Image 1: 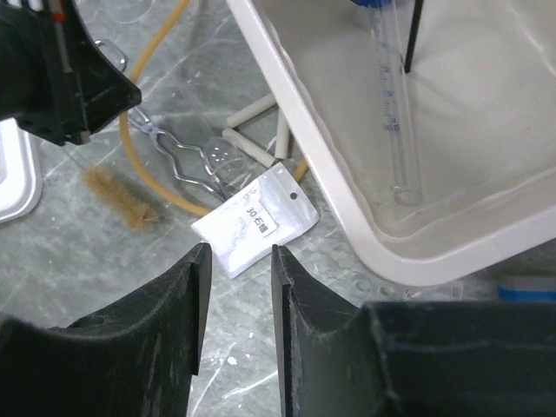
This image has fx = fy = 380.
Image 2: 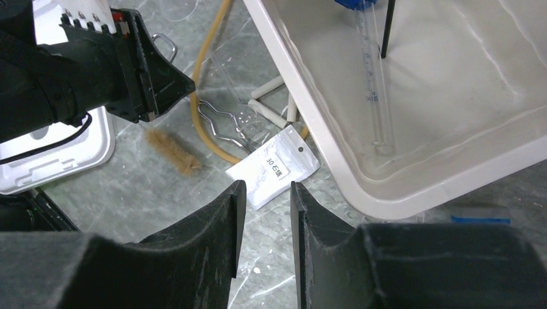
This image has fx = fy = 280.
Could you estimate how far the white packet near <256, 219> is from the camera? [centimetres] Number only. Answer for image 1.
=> 31.3
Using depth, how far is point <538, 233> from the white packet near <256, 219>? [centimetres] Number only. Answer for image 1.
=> 19.9
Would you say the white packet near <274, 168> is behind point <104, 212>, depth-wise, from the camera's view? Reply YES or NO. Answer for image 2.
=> NO
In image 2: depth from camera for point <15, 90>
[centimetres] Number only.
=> 17.7
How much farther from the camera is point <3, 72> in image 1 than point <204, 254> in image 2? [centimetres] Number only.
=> 12.6
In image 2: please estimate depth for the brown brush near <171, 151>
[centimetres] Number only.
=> 35.4
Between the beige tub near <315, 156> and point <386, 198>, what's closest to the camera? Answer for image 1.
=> beige tub near <315, 156>
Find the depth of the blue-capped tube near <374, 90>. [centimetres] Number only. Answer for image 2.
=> 31.1
